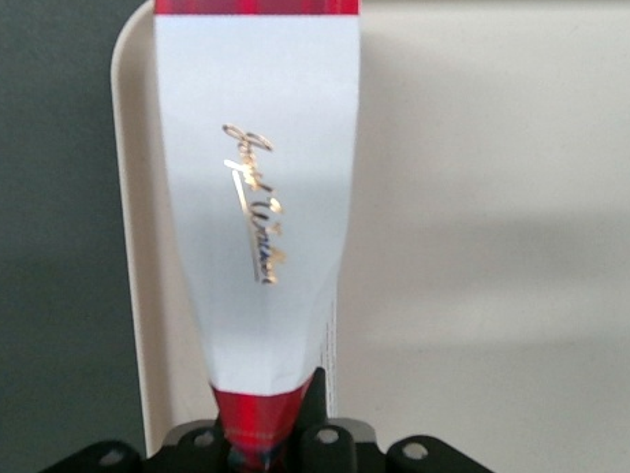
farthest of the tray at (528,227) and the red cookie box at (261,157): the tray
line length the tray at (528,227) to the red cookie box at (261,157): 16.0 cm
pixel (166,26) depth from viewpoint: 9.0 cm
pixel (101,67) depth (from camera): 19.9 cm
depth reading for pixel (606,419): 24.3 cm
range to pixel (338,33): 9.1 cm
